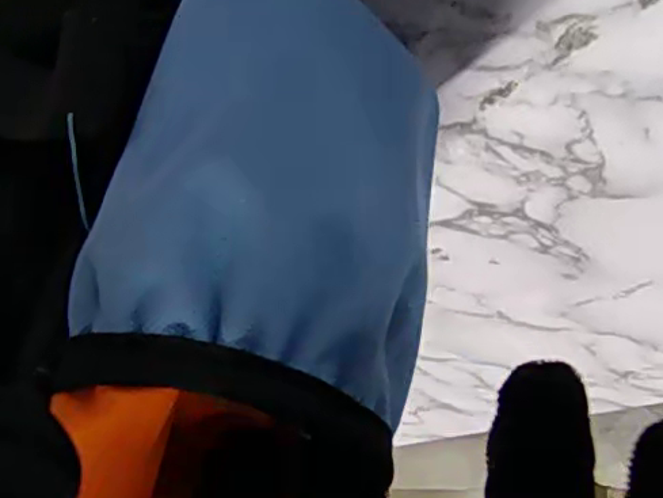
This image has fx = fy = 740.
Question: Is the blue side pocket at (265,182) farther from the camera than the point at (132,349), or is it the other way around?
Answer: blue side pocket at (265,182)

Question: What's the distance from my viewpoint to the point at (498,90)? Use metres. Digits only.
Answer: 0.232

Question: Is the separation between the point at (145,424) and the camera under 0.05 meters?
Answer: Nope

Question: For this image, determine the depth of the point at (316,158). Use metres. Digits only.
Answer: 0.154

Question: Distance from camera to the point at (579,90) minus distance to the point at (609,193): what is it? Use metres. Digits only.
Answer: -0.041

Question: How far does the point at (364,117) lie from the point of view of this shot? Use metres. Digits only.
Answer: 0.164

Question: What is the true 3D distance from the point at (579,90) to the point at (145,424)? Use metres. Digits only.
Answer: 0.169

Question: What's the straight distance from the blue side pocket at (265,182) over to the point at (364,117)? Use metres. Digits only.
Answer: 0.030

